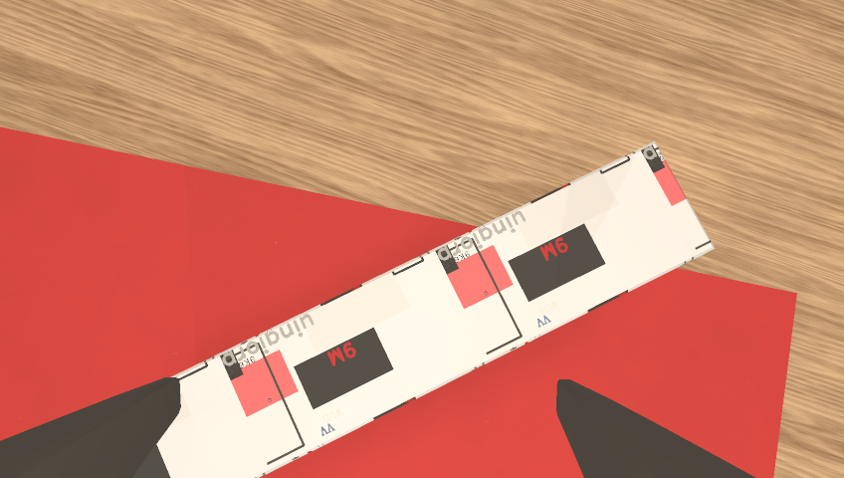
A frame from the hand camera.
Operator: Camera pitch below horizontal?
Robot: 82°.
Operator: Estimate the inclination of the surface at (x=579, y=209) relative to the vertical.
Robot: 90°.
